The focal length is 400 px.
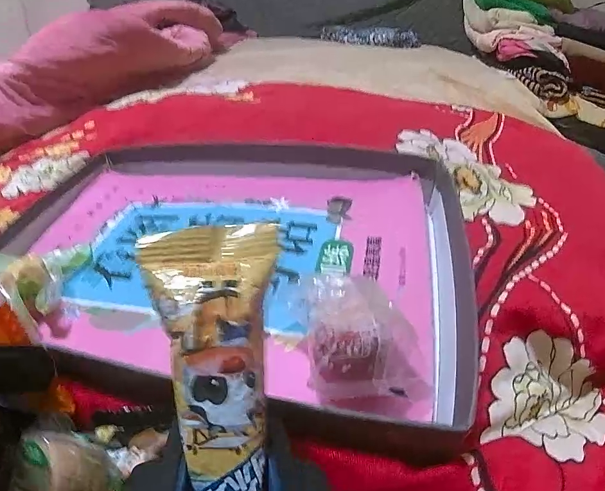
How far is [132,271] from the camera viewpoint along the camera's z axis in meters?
0.23

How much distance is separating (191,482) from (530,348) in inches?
6.88

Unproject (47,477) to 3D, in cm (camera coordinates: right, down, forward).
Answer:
(-7.4, 6.7, 8.3)

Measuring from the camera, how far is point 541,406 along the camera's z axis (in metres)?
0.16

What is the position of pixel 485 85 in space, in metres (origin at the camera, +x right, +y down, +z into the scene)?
(0.431, -0.385, 0.794)

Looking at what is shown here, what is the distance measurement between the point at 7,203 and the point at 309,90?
18.26 inches

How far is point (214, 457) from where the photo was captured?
0.08 m

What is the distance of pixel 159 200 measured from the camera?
0.30 metres

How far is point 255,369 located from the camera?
3.50 inches

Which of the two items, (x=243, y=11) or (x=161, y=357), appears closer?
(x=161, y=357)

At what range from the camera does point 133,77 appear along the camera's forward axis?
30.97 inches

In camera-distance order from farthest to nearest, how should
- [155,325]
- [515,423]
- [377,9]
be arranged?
[377,9] > [155,325] > [515,423]

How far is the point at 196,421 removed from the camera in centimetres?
8.1

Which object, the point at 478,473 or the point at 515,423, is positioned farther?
the point at 515,423

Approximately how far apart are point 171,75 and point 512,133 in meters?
0.78

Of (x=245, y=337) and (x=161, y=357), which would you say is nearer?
(x=245, y=337)

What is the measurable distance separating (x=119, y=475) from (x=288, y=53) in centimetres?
118.2

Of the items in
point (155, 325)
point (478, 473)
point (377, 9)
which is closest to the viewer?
point (478, 473)

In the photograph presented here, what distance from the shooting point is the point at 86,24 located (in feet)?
2.17

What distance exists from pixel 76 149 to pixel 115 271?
30.0cm

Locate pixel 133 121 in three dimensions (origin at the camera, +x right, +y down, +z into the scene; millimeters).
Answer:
(-222, -181, 492)

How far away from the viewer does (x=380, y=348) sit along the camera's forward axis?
0.14 meters

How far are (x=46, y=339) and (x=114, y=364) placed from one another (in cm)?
8.5
